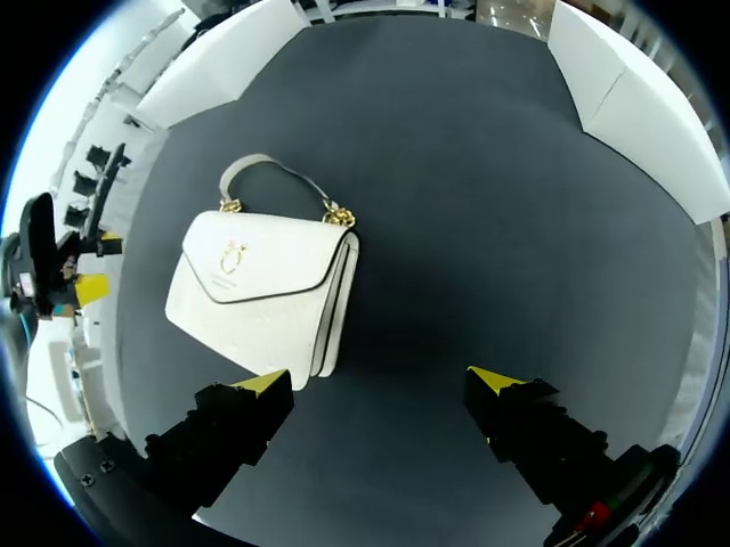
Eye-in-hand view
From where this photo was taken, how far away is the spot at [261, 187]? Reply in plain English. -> The estimated depth of the spot at [261, 187] from the camera is 0.254 metres.
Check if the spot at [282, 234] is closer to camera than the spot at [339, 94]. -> yes
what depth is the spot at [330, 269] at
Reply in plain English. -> Along the camera's viewing axis, the spot at [330, 269] is 0.167 metres out.
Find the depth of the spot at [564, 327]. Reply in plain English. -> The depth of the spot at [564, 327] is 0.175 metres.
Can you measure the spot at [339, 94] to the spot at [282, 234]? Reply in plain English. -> From the spot at [339, 94] to the spot at [282, 234] it is 0.233 metres.
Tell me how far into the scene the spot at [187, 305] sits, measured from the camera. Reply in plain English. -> The spot at [187, 305] sits 0.191 metres from the camera.
